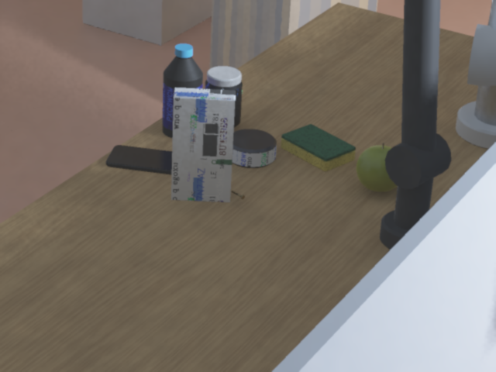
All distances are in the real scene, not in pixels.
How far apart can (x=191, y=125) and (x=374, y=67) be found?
0.667 meters

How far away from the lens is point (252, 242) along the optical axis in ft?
6.842

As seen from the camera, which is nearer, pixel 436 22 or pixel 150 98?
pixel 436 22

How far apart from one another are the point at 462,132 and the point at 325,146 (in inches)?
10.50

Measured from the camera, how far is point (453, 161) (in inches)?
92.46

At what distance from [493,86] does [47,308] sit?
2.977ft

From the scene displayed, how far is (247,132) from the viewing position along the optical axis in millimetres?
2328

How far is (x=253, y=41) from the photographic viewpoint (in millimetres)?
3631

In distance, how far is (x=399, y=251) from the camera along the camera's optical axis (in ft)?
4.641

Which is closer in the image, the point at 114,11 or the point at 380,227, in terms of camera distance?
the point at 380,227

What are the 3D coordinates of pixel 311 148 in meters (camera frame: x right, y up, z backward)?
(0.108, 0.063, -2.309)

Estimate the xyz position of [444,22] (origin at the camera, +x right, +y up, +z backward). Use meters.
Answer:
(0.656, 0.547, -4.585)

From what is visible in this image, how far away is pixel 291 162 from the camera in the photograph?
7.603ft

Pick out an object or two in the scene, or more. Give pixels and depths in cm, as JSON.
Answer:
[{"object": "can", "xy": [253, 148], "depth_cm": 227.9}, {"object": "phone", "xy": [140, 159], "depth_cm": 228.4}]

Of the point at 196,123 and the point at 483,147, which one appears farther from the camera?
the point at 483,147

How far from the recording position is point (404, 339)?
58.19 inches

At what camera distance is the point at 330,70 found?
2.658m

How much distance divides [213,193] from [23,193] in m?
1.364
